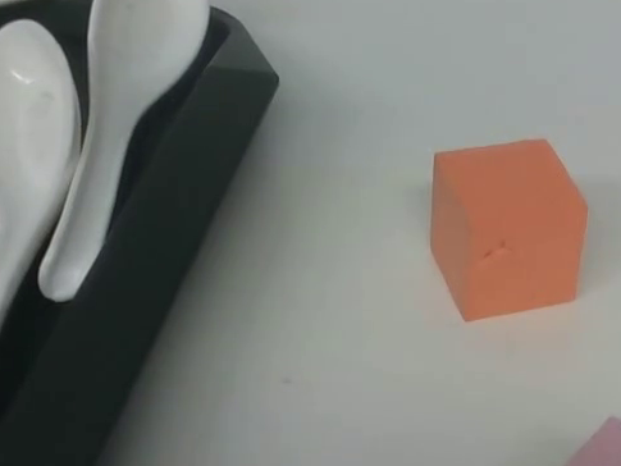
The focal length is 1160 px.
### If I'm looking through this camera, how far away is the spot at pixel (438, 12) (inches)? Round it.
19 inches.

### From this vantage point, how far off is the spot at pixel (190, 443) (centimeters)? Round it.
32 centimeters.

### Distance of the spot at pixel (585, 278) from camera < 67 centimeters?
Yes.

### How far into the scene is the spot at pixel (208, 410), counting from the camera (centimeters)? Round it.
33 centimeters.

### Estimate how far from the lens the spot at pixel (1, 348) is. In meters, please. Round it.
0.34 meters.

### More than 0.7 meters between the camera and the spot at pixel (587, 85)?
No.

